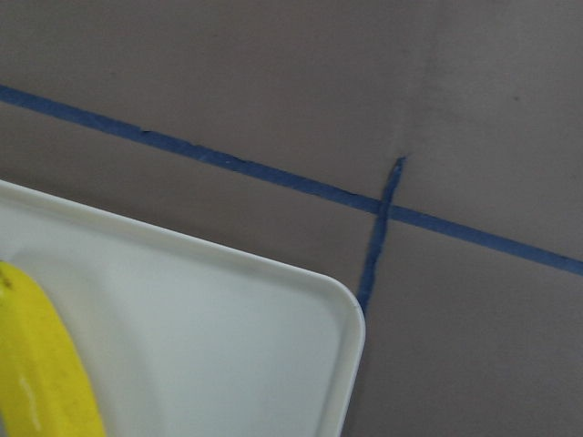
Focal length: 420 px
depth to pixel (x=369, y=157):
0.289 m
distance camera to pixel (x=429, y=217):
0.289 m
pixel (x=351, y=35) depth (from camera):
0.301 m
